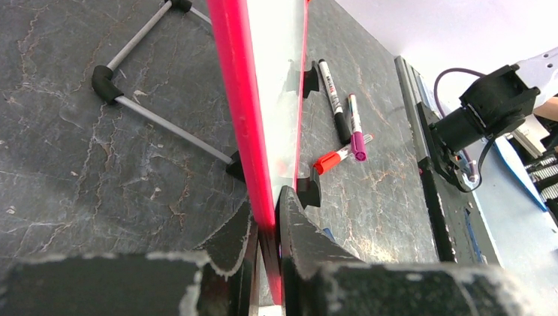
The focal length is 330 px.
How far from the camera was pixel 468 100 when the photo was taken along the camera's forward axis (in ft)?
1.711

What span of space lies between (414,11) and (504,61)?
26.6 cm

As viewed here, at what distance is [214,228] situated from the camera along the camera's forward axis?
19.6 cm

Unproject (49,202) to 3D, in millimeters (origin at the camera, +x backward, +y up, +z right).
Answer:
(-148, -21, -106)

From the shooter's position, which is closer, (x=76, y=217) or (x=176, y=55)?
(x=76, y=217)

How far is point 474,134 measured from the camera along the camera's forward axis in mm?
528

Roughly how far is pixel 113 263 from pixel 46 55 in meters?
0.205

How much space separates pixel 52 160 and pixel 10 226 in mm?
37

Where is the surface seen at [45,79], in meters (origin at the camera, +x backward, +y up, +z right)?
(-0.178, 0.044, -0.131)

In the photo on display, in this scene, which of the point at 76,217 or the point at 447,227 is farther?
the point at 447,227

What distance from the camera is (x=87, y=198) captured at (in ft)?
0.523

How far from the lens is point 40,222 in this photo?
0.465 ft

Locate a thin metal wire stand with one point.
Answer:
[154, 115]

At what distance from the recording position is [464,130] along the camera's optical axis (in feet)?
1.744

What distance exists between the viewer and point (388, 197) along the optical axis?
1.176ft

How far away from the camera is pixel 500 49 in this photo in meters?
0.764

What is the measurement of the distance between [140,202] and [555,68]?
0.557 metres

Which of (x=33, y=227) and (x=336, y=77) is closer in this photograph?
(x=33, y=227)
